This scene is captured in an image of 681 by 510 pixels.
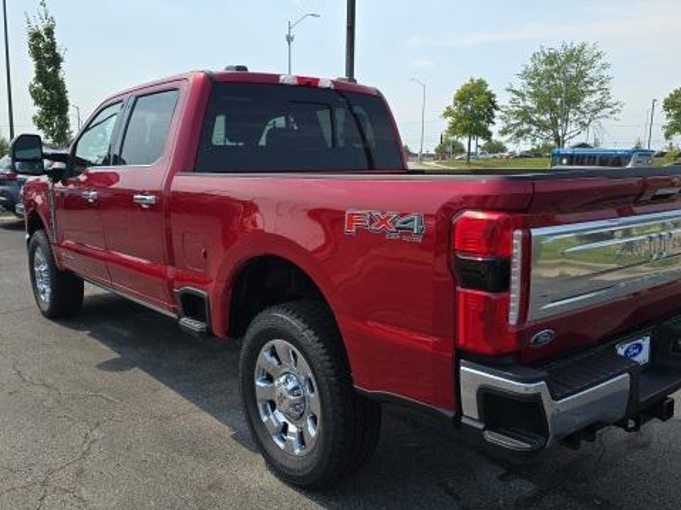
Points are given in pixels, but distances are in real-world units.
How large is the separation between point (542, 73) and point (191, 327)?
179 ft

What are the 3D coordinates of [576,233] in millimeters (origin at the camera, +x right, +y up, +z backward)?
(842, 76, -2336)

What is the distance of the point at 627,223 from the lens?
2.59 meters

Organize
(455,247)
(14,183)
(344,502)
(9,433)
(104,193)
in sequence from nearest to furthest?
(455,247)
(344,502)
(9,433)
(104,193)
(14,183)

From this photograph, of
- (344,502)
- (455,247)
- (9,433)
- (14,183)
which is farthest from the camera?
(14,183)

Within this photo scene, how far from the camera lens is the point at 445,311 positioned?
2315 mm

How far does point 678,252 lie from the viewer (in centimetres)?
295

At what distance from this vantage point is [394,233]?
245 centimetres

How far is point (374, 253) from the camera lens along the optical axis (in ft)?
8.37

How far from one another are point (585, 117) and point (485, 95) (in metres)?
8.46

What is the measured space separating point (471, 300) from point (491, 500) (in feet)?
4.46

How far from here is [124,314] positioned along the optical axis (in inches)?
259

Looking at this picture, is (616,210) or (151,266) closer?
(616,210)

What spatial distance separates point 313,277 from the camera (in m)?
2.88

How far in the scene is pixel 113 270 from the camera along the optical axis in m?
4.80

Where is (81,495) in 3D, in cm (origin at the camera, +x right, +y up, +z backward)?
(-122, -113, -314)

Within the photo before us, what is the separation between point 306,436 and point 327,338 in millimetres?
546

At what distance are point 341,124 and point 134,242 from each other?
1.61 m

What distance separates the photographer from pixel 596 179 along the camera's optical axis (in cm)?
242

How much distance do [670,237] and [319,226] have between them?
154 cm

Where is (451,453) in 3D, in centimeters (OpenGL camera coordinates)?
(61, -109, -359)

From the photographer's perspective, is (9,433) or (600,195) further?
(9,433)

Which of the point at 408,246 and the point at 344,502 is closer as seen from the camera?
the point at 408,246
